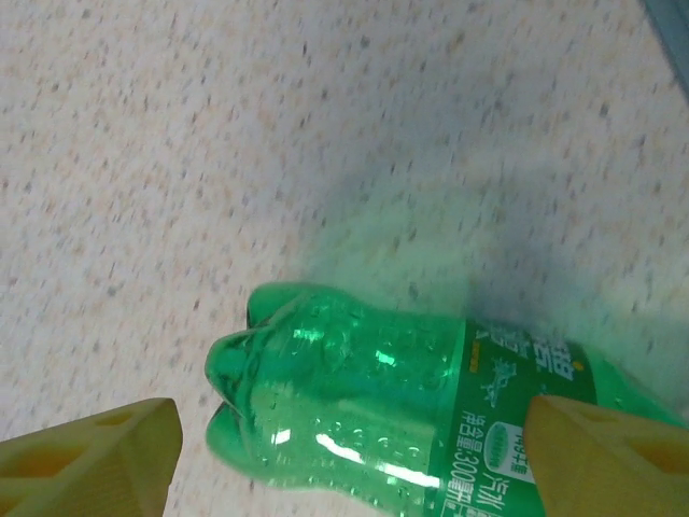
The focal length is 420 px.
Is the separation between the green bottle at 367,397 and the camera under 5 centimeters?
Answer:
no
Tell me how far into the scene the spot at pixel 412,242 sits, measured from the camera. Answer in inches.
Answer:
around 6.4 inches
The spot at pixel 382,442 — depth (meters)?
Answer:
around 0.110 meters
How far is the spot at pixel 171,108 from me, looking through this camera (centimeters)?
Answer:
around 19.2 centimeters
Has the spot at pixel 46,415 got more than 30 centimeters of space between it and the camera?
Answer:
no
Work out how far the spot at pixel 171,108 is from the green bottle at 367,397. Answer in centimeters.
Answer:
around 15.9 centimeters
